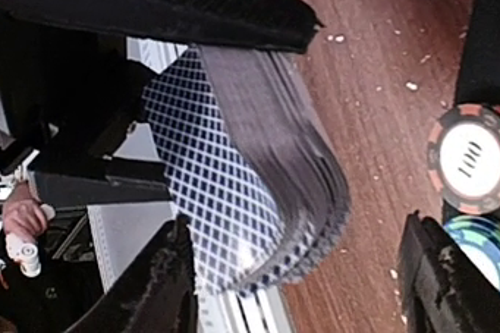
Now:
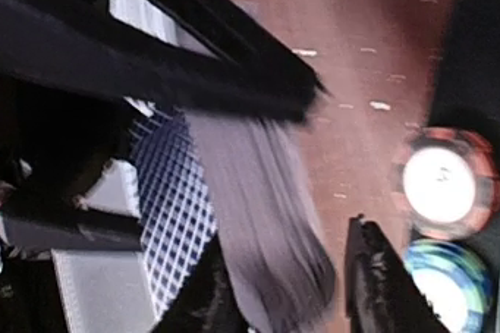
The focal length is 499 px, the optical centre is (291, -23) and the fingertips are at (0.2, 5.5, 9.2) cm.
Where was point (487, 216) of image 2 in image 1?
out of view
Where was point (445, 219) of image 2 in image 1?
[476, 193]
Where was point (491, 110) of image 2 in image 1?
out of view
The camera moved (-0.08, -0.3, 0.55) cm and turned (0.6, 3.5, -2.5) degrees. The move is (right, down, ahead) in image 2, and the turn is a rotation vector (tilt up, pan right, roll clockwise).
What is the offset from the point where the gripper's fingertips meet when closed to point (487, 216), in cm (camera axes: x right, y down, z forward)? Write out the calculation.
In image 1: out of view, so can't triangulate
Depth ~ 13.9 cm
Right of the camera ~ 6.3 cm
Down from the camera ~ 7.7 cm
From the fingertips = (right, down, depth) - fingertips = (6.3, 7.7, 13.9) - (0.2, 5.5, 9.2) = (6.1, 2.2, 4.7) cm
Between the fingers? no
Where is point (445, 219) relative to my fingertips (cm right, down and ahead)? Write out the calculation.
In image 1: (476, 193)
Lens distortion: too large to triangulate
Depth ~ 14.9 cm
Right of the camera ~ 5.2 cm
Down from the camera ~ 8.1 cm
From the fingertips = (right, down, depth) - fingertips = (5.2, 8.1, 14.9) - (0.2, 5.5, 9.2) = (5.0, 2.6, 5.7) cm
Between the fingers? no
